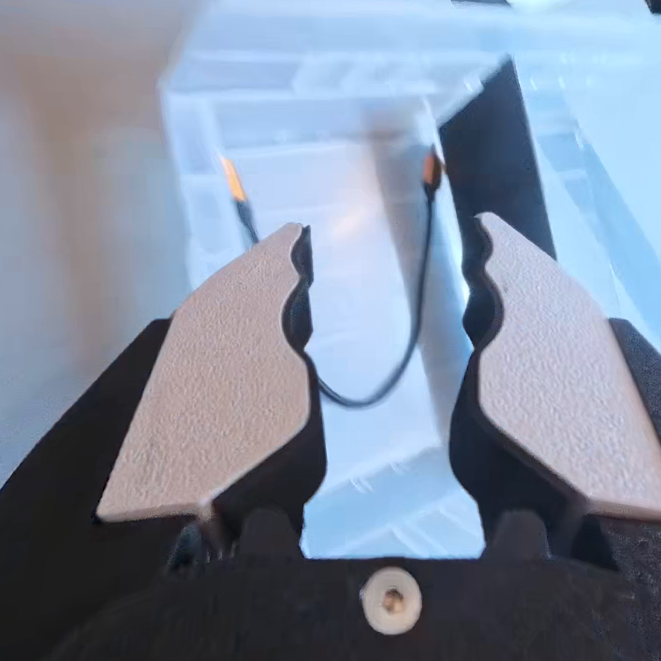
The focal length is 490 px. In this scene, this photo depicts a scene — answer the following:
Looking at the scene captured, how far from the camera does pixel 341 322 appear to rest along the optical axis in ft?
0.874

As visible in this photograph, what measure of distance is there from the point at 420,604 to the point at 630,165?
356mm

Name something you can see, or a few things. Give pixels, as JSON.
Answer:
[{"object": "short black cable", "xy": [419, 306]}]

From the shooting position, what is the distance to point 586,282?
1.060 feet

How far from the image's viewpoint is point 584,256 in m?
0.323

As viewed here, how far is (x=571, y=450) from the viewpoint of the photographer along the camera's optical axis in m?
0.068

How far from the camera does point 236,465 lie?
72 mm

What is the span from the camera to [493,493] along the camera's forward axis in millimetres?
74

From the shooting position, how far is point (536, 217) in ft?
0.726

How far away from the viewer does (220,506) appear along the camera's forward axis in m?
0.069

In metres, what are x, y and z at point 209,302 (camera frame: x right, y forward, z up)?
(-0.023, 0.101, 0.007)

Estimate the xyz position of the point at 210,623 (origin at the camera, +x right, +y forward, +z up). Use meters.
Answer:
(-0.011, 0.055, -0.028)
